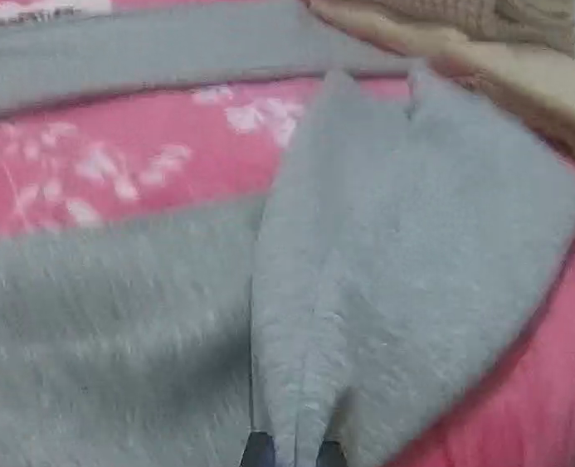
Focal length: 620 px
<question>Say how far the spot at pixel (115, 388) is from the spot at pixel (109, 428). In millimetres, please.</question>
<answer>Around 13 mm.</answer>
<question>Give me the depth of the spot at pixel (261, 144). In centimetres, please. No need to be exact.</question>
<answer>Maybe 36 cm.</answer>
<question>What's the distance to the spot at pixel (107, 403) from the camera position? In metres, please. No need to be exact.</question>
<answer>Roughly 0.18 m from the viewpoint.</answer>
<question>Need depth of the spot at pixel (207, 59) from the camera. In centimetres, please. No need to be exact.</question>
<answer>The spot at pixel (207, 59) sits about 48 cm away.</answer>
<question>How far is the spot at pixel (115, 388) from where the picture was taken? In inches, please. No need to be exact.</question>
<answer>Estimated at 7 in.</answer>
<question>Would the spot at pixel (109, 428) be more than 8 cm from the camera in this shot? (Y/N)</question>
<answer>Y.</answer>
